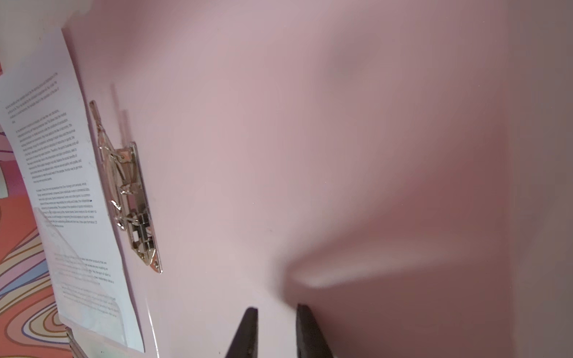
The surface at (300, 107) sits 0.080 m from the camera.
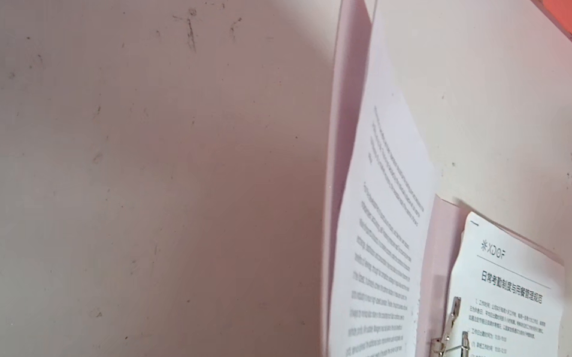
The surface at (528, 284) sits 0.403 m from the camera.
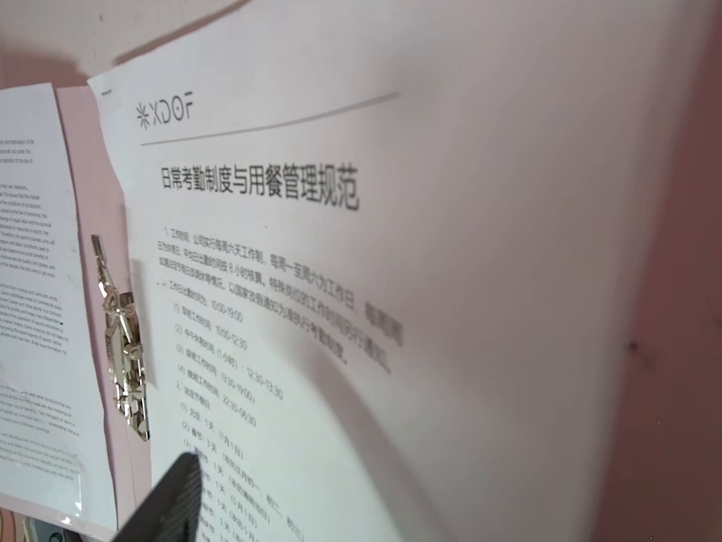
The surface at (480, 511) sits 0.093 m from the camera.
